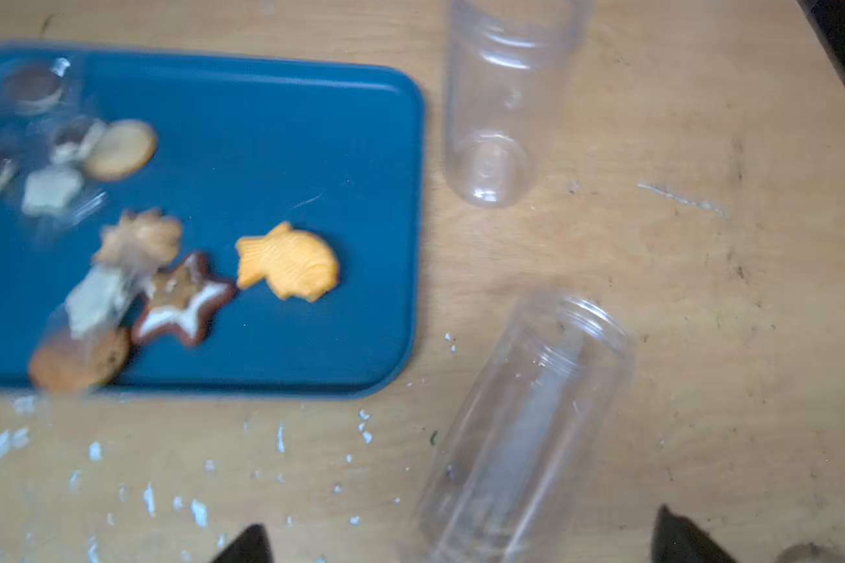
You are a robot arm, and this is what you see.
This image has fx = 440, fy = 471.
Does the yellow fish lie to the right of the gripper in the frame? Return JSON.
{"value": false}
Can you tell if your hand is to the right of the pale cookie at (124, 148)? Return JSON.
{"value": true}
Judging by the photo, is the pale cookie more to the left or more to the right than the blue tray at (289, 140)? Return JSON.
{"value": "left"}
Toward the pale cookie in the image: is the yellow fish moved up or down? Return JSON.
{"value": "up"}
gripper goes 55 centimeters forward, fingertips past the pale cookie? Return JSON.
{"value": true}
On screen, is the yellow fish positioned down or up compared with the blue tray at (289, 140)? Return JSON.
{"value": "down"}
